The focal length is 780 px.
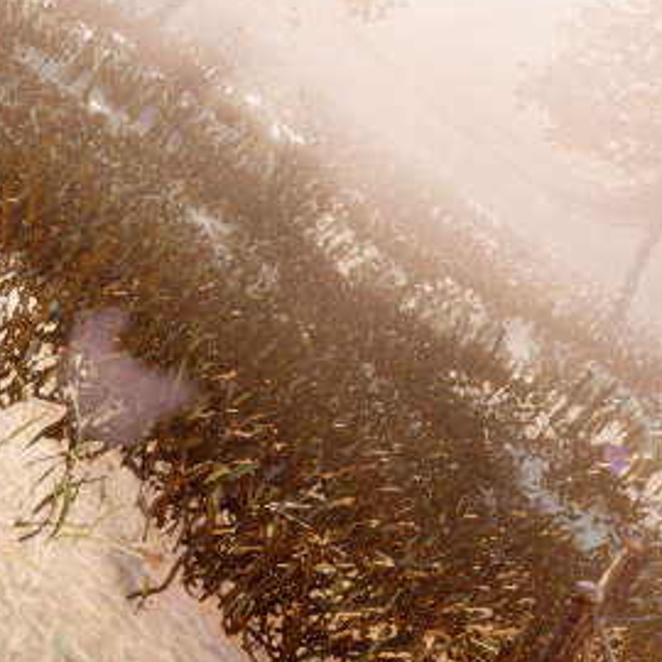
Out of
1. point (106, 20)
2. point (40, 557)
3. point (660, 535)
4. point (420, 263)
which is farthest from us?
point (106, 20)

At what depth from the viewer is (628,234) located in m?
79.2

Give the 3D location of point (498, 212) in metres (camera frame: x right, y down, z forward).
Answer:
(13.95, -10.75, 70.52)

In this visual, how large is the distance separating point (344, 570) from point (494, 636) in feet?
4.80

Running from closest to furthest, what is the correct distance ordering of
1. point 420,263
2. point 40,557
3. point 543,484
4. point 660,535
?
point 40,557
point 543,484
point 660,535
point 420,263

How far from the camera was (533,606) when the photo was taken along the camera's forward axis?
26.1 feet

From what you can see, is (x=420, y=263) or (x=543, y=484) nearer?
(x=543, y=484)

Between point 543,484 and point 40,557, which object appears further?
point 543,484

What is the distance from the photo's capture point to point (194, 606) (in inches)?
128

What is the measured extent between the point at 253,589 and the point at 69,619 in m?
1.00

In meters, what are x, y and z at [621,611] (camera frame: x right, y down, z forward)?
(2.93, 2.85, 9.42)

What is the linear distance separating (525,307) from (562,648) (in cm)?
2270

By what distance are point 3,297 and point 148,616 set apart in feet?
6.28

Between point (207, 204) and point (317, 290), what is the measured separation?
2265 mm

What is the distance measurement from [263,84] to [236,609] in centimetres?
3795

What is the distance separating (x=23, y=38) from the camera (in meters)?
14.4

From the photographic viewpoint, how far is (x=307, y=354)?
27.0ft

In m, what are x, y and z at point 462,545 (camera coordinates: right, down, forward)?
(1.03, 1.75, 7.25)

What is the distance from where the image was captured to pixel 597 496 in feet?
37.5

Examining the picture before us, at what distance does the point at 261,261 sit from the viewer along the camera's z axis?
11.5m

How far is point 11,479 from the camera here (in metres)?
2.79

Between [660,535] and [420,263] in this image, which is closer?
[660,535]

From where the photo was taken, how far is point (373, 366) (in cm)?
1043
